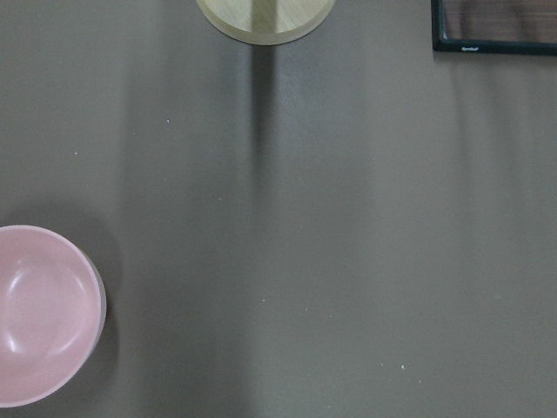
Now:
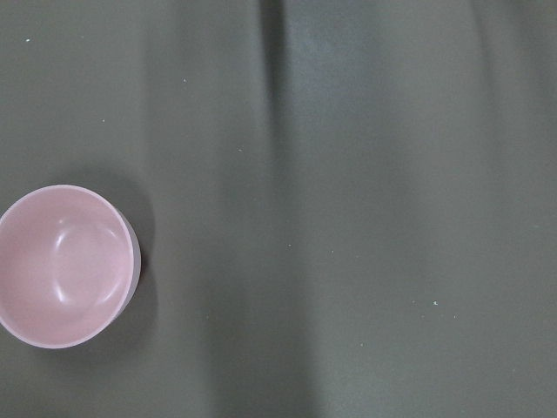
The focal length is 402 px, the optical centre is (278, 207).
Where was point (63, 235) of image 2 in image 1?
[19, 276]
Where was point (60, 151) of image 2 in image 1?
[23, 181]
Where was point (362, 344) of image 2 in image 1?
[330, 405]
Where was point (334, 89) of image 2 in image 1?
[319, 147]
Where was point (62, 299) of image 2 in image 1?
[12, 347]
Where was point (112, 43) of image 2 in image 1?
[92, 72]
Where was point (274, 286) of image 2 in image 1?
[246, 342]
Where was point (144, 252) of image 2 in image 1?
[109, 299]
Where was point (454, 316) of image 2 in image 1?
[419, 380]
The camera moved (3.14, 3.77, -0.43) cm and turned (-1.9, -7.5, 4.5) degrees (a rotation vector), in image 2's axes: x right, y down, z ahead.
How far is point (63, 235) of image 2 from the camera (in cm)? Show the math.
Same point in image 1: (19, 276)
Lens distortion: small
Corrected for the turn = (19, 276) rotated by (1.9, 7.5, -4.5) degrees = (94, 275)
Parallax in y = 275 − 235 = 40 px
Pixels from centre = 275 − 207 = 68 px
Depth = (focal length × move down − pixels from centre × move ahead) / parallax = (402 × 3.77 − 68 × (-0.43)) / 40 = (1515.54 − (-29.24)) / 40 = 1544.78 / 40 = 38.6 cm
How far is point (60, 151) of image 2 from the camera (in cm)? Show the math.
Same point in image 1: (23, 181)
Lens distortion: small
Corrected for the turn = (23, 181) rotated by (1.9, 7.5, -4.5) degrees = (89, 187)
Parallax in y = 187 − 151 = 36 px
Pixels from centre = 187 − 207 = -20 px
Depth = (focal length × move down − pixels from centre × move ahead) / parallax = (402 × 3.77 − (-20) × (-0.43)) / 36 = (1515.54 − 8.6) / 36 = 1506.94 / 36 = 41.9 cm
